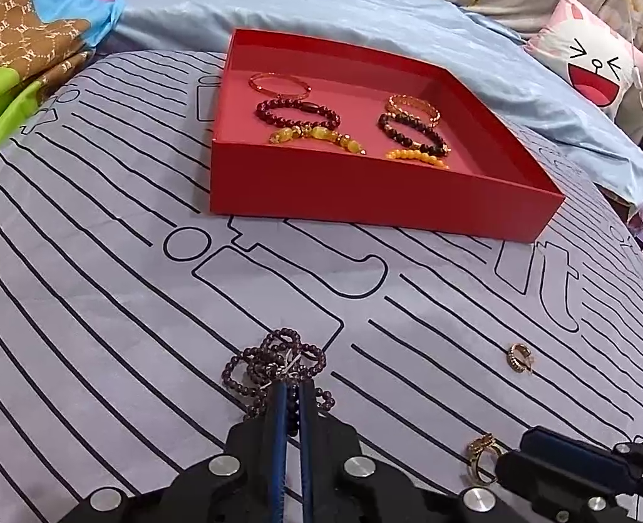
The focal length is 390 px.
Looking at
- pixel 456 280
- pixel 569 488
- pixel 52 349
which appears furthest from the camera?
pixel 456 280

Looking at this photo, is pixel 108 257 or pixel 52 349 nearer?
pixel 52 349

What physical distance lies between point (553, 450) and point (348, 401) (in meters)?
0.10

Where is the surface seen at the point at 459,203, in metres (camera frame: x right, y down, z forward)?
(0.087, -0.037, 0.230)

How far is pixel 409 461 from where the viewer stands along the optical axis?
0.482 feet

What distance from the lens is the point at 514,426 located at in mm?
168

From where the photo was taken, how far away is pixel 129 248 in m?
0.18

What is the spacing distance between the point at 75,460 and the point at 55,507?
0.072ft

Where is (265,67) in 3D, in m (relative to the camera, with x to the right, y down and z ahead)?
(-0.056, -0.206, 0.368)

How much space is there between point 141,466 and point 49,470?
4.0 cm

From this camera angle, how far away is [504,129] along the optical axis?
0.988ft

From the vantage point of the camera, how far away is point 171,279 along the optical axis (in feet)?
0.58

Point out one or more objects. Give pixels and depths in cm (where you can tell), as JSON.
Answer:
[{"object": "striped bedsheet", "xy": [72, 335], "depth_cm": 14.5}, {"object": "purple bead necklace", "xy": [285, 359]}]

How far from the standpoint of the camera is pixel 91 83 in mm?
302

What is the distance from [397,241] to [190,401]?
0.503 feet

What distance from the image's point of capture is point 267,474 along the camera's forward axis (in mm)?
74

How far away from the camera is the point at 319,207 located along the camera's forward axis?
0.22 meters

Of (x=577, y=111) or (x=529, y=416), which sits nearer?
(x=529, y=416)
